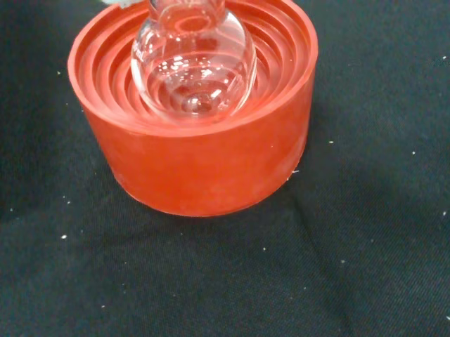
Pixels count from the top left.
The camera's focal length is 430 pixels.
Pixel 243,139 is 40 mm above the table.
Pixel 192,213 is 0 mm above the table.
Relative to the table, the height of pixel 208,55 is 50 mm.
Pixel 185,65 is 48 mm above the table.
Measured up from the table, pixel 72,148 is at 0 mm.
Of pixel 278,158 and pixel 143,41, pixel 143,41 is higher.
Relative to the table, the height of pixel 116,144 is 35 mm.
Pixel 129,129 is 46 mm above the table.
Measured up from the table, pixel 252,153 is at 31 mm.
